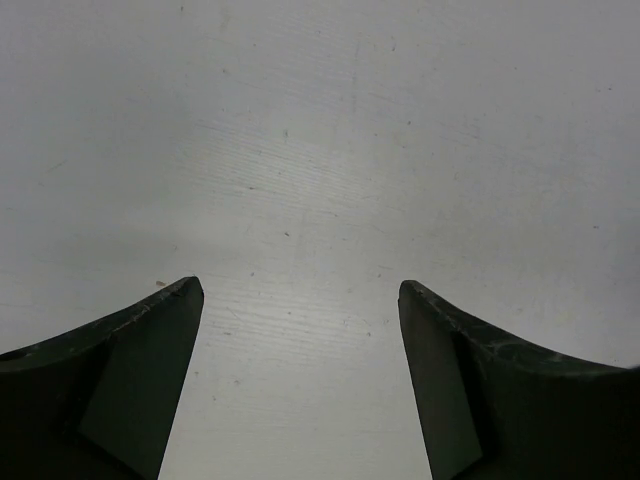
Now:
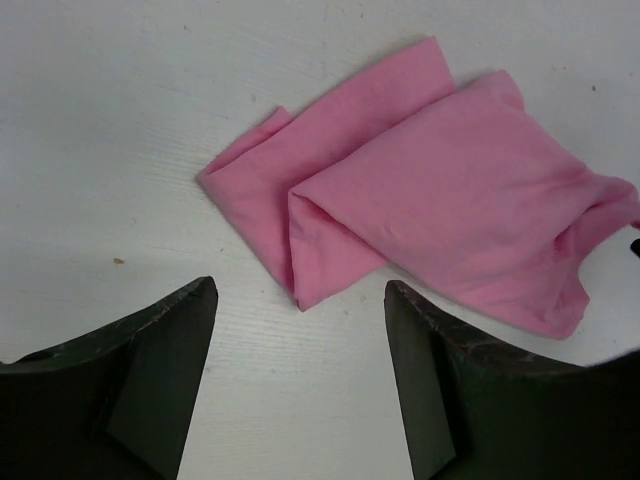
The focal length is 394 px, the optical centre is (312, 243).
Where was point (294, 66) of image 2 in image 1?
[325, 102]
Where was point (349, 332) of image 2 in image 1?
[372, 353]
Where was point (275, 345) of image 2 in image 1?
[300, 363]
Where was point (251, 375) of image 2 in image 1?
[277, 390]
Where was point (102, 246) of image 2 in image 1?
[147, 271]
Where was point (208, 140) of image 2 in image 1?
[243, 174]
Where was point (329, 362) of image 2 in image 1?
[351, 381]
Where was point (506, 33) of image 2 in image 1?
[546, 57]
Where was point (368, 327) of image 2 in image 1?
[391, 349]
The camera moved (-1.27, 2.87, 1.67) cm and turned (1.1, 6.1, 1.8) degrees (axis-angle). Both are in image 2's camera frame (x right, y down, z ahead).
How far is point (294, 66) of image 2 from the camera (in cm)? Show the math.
Same point in image 1: (325, 102)
Lens distortion: small
With the camera's turn undone = (325, 102) rotated by (-1.1, -6.1, -1.8) degrees = (279, 110)
Shift in y = 110 - 66 = 44 px
Pixels from centre = 110 - 243 = -133 px
Depth = (focal length × move down - pixels from centre × move ahead) / shift = (394 × 2.87 - (-133) × 1.67) / 44 = (1130.78 - (-222.11)) / 44 = 1352.89 / 44 = 30.7 cm
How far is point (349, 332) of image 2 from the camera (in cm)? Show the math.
Same point in image 1: (372, 353)
Lens distortion: small
With the camera's turn undone = (372, 353) rotated by (-1.1, -6.1, -1.8) degrees = (333, 359)
Shift in y = 359 - 332 = 27 px
Pixels from centre = 359 - 243 = 116 px
Depth = (focal length × move down - pixels from centre × move ahead) / shift = (394 × 2.87 - 116 × 1.67) / 27 = (1130.78 - 193.72) / 27 = 937.06 / 27 = 34.7 cm
